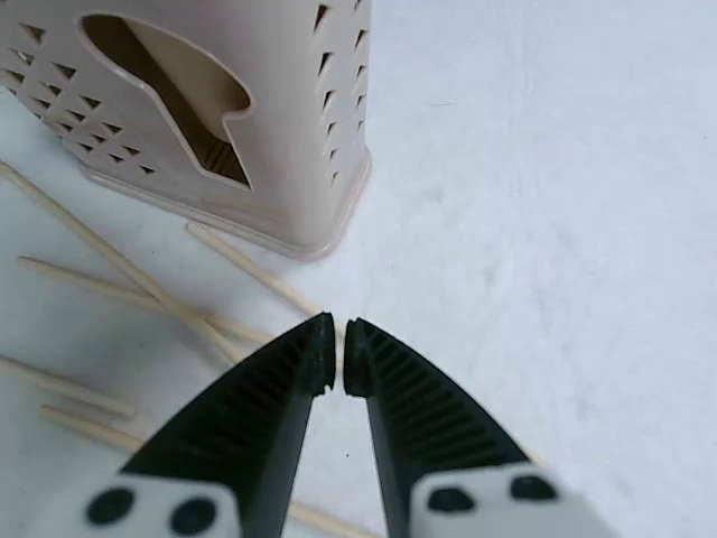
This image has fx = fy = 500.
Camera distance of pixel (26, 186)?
27.4 centimetres
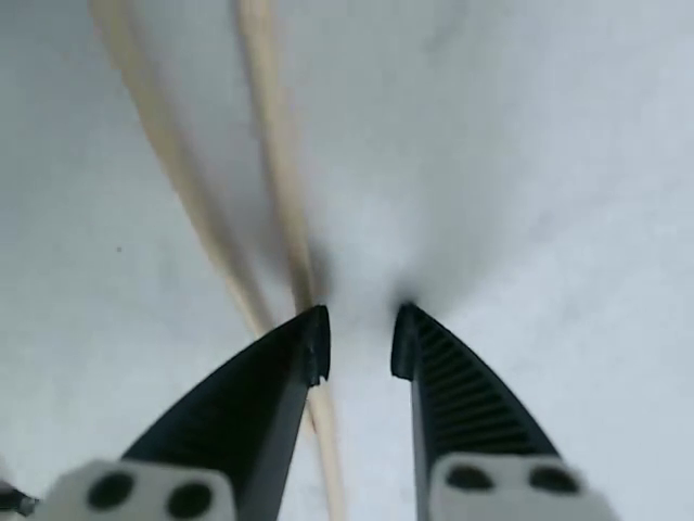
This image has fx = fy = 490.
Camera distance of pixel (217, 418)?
9.5 centimetres
